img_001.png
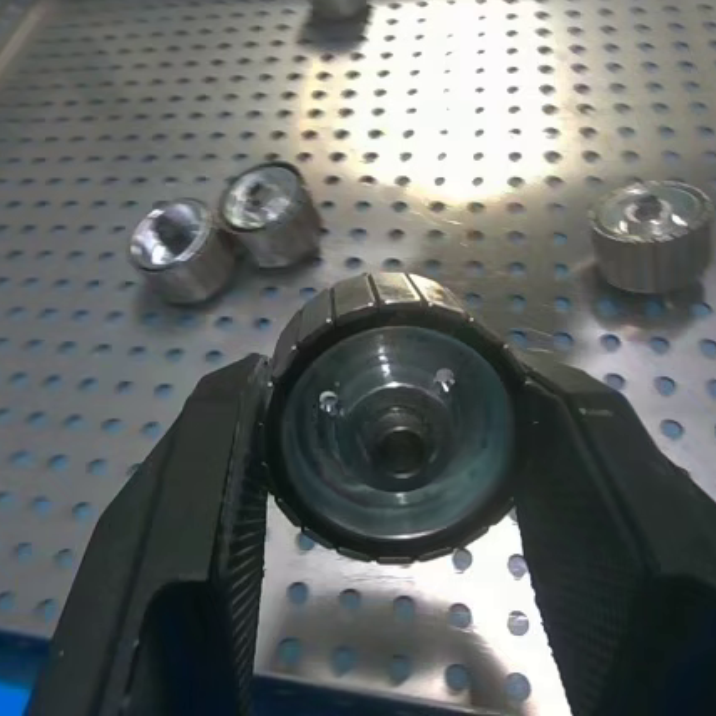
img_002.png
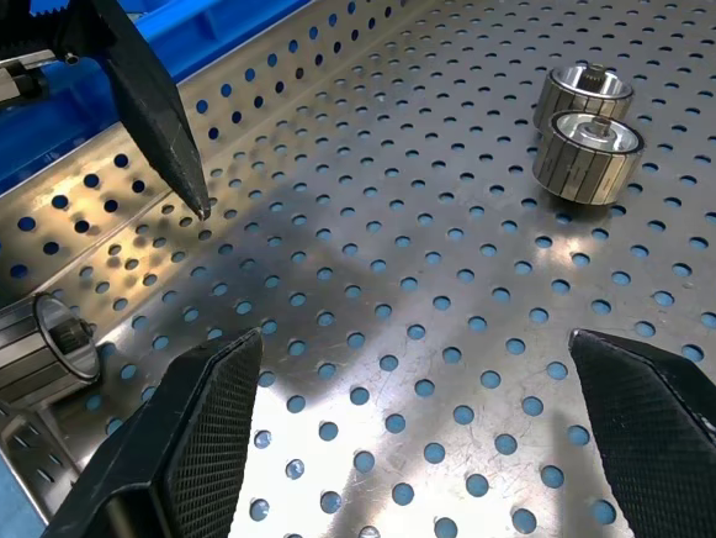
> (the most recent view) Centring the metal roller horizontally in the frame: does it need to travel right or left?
left
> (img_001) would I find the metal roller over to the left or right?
left
